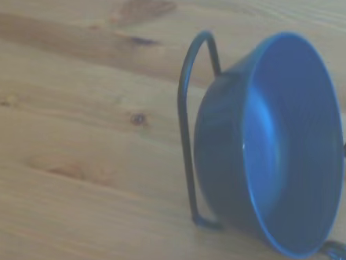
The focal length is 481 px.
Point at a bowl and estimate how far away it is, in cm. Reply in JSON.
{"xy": [278, 144], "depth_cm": 34.6}
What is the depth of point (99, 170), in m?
0.367
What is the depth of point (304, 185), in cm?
33.7
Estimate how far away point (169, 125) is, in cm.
38.2
